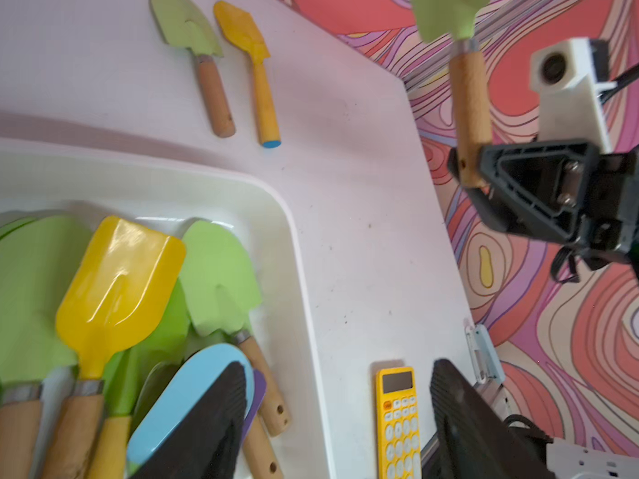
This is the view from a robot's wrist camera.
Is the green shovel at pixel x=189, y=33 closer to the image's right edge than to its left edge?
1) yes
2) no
2

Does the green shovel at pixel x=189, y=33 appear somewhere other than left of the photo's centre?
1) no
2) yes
1

